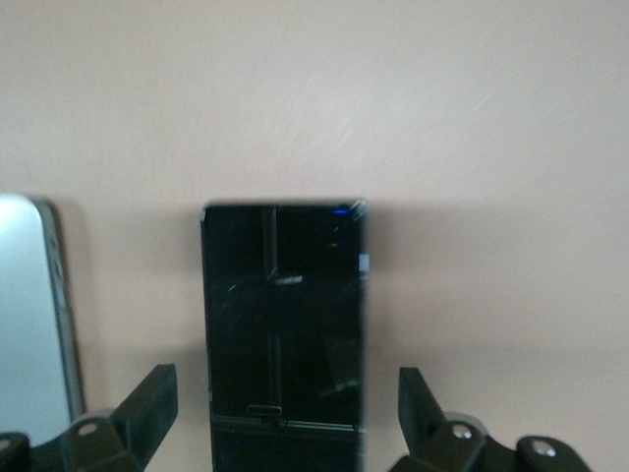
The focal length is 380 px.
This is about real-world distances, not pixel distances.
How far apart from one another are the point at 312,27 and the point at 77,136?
0.116 metres

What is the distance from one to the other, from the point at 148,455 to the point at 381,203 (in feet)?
0.419

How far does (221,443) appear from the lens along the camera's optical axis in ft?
0.573

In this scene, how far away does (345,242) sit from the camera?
6.17 inches

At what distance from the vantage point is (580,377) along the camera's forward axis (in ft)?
0.556

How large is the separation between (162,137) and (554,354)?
0.201 m

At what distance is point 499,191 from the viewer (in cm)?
16.1

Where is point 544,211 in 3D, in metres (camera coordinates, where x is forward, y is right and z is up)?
(0.161, 0.097, 0.011)

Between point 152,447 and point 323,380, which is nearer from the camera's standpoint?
point 152,447

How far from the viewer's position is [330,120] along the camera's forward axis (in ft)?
0.533

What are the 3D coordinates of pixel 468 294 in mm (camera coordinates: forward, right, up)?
(168, 67, -25)

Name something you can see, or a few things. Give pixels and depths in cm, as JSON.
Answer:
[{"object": "black phone", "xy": [282, 295], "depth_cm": 16.2}]

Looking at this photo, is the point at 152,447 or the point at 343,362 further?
the point at 343,362

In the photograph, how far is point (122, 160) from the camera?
0.172 meters

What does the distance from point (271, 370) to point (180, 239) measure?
0.237 ft

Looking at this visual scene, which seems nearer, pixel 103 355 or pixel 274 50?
pixel 274 50

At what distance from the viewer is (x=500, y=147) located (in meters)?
0.159

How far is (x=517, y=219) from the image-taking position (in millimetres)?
162
